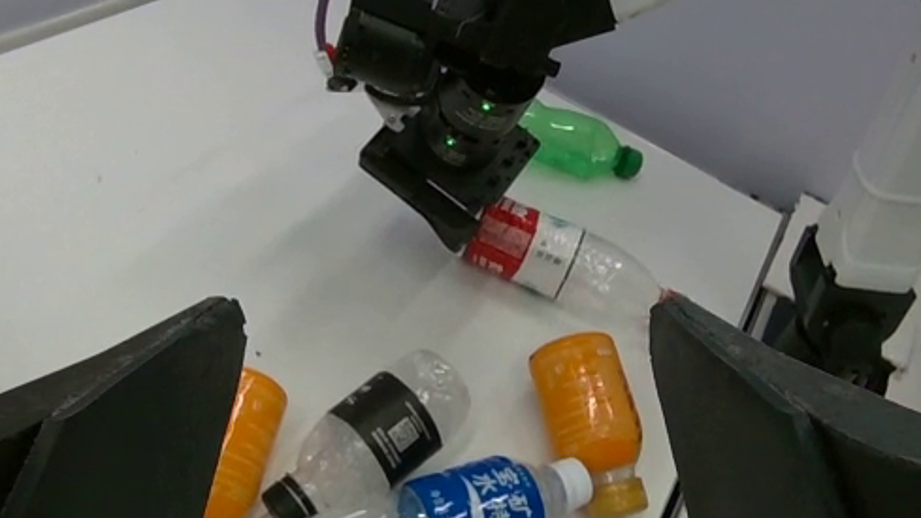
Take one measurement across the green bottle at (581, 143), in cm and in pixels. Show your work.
Real size ~ 6.5 cm
Edges: (570, 177), (590, 116)
Size in pixels = sqrt((590 - 570)**2 + (177 - 116)**2) = 64 px
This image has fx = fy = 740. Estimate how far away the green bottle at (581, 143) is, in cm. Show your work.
Distance = focal length * real size / size in pixels = 740 * 6.5 / 64 = 75.2 cm
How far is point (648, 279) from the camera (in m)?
0.623
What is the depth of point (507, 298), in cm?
60.9
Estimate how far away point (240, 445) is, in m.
0.406
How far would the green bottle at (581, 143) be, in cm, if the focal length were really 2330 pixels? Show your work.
Distance = focal length * real size / size in pixels = 2330 * 6.5 / 64 = 236.6 cm
